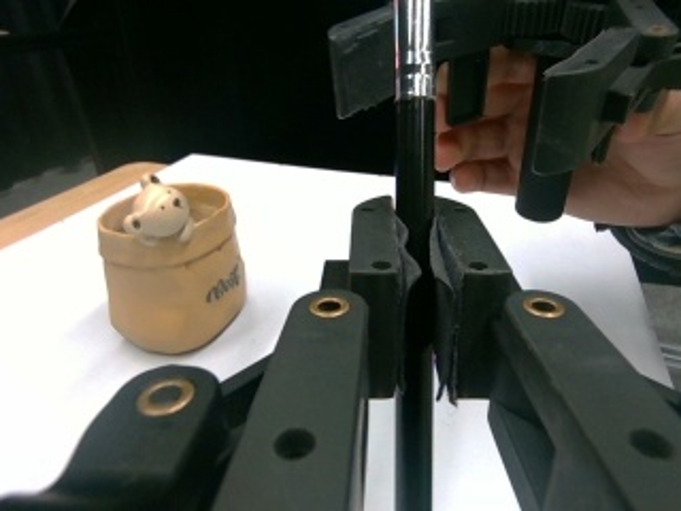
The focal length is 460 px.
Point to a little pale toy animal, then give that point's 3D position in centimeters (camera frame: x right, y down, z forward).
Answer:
(158,209), at (-9.0, -2.3, 23.7)

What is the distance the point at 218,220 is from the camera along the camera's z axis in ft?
0.907

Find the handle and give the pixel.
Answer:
(413, 179)

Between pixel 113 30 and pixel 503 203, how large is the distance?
1.165 metres

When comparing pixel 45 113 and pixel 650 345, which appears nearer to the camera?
pixel 650 345

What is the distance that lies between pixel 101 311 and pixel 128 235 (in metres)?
0.106

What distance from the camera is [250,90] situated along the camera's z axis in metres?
1.056

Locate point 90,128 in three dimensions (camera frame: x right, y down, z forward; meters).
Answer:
(-0.719, -0.366, 1.392)

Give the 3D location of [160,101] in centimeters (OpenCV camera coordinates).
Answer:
(-45.8, -39.5, 122.2)

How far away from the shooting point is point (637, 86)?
0.112 metres

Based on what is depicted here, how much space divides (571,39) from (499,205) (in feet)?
1.015

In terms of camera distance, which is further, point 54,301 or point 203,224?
point 54,301

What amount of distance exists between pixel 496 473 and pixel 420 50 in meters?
0.190

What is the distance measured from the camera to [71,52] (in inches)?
51.15

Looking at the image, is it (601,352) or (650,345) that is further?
(650,345)

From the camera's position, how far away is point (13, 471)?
225mm

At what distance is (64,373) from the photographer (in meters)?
0.279

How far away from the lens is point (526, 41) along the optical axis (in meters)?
0.174

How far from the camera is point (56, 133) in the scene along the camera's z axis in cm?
233.9
